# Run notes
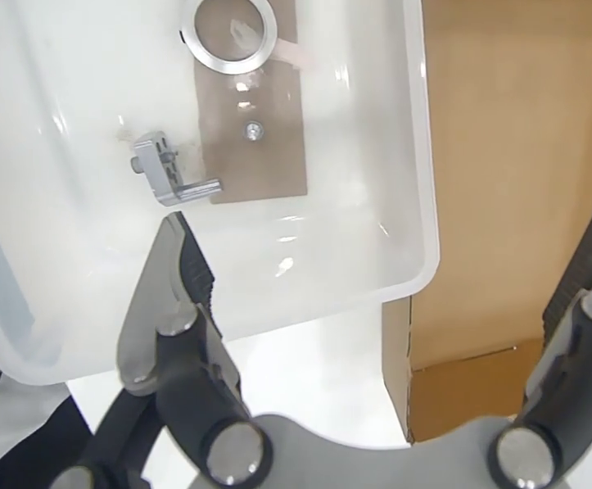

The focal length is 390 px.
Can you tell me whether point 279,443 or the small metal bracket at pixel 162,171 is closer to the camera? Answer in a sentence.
Of the two, point 279,443 and the small metal bracket at pixel 162,171, the one nearest the camera is point 279,443.

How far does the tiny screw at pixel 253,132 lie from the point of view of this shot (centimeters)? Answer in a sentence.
Along the camera's viewing axis, the tiny screw at pixel 253,132 is 24.5 cm out.

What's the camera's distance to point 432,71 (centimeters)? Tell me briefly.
The depth of point 432,71 is 23.1 cm.

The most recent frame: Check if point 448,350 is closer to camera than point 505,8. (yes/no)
no

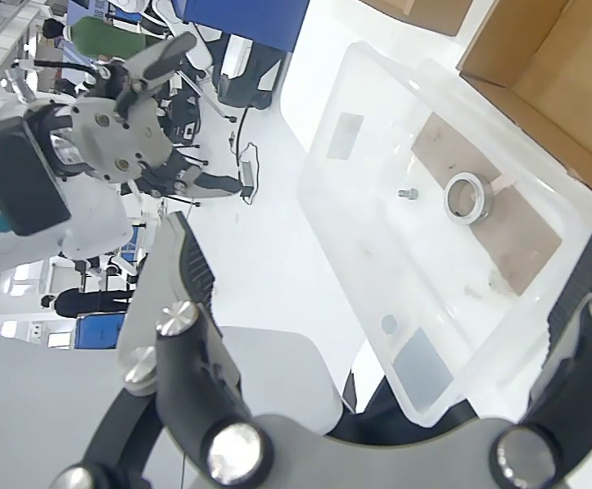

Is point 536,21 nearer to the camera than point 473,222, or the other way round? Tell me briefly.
Depth-wise, of point 473,222 and point 536,21, the nearer is point 536,21.

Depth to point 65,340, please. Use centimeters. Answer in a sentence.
In this image, the depth of point 65,340 is roughly 484.2 cm.

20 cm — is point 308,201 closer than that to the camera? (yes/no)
no

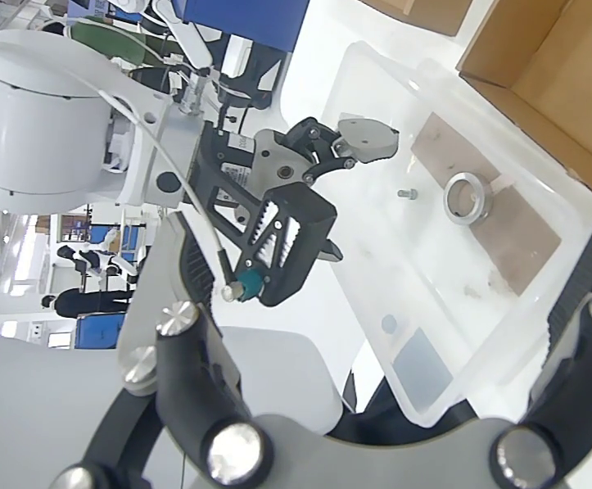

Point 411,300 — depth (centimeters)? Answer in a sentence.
From where the picture was taken, point 411,300 is about 40.9 cm away.

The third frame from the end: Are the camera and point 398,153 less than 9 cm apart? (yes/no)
no

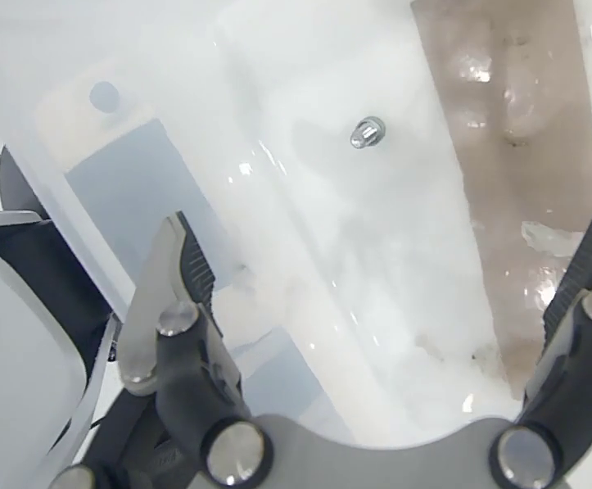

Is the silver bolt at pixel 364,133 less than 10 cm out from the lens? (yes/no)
no

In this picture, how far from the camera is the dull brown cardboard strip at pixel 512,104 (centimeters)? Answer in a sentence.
From the look of it, the dull brown cardboard strip at pixel 512,104 is 14.1 cm from the camera.

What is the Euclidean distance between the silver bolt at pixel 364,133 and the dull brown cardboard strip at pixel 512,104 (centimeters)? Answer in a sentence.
The silver bolt at pixel 364,133 and the dull brown cardboard strip at pixel 512,104 sit about 6.3 cm from each other.

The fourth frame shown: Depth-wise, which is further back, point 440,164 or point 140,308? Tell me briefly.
For point 440,164 versus point 140,308, the deeper object is point 440,164.

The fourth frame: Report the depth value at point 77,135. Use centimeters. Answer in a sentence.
Relative to the camera, point 77,135 sits at a depth of 13.5 cm.

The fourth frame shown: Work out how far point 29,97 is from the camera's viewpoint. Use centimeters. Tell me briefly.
The distance between the lens and point 29,97 is 11.9 cm.

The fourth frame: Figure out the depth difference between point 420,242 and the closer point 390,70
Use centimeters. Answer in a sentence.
The additional distance from the camera to point 420,242, beyond point 390,70, is 3.3 cm.

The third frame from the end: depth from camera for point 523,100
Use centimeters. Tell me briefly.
Point 523,100 sits 28.4 cm from the camera.

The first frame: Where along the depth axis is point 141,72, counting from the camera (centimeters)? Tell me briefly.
Point 141,72 appears at a camera distance of 22.5 cm.

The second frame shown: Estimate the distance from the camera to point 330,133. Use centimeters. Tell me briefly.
The depth of point 330,133 is 43.6 cm.

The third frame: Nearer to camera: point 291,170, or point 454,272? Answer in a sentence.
Of the two, point 291,170 and point 454,272, the one nearest the camera is point 291,170.

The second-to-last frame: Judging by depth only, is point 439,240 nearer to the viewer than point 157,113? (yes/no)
no

